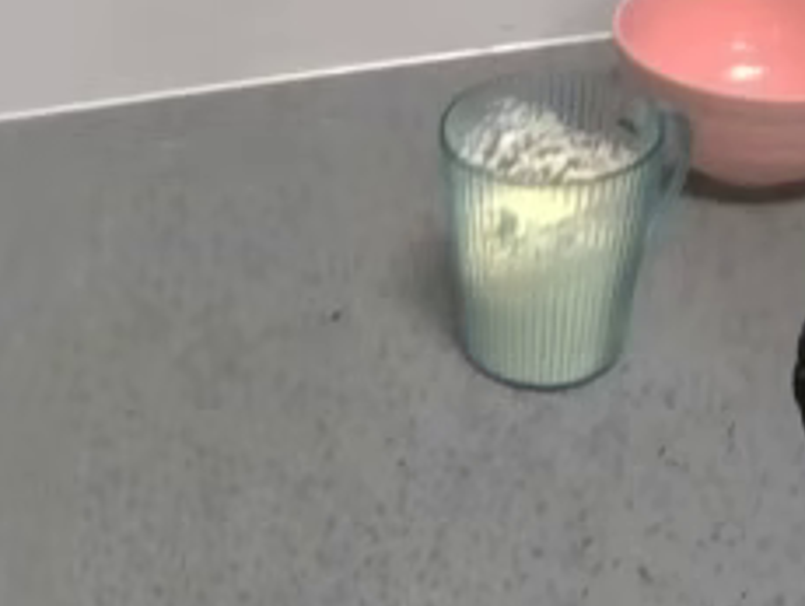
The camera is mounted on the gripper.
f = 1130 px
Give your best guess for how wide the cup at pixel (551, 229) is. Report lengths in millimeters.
My estimate is 77mm.
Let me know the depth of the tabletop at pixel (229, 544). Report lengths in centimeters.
Estimated at 43.6cm.
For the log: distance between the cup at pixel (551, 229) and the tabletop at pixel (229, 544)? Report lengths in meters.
0.169m
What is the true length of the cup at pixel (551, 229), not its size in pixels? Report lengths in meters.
I'd say 0.129m.
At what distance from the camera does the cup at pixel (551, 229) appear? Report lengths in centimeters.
Close to 41.4cm.
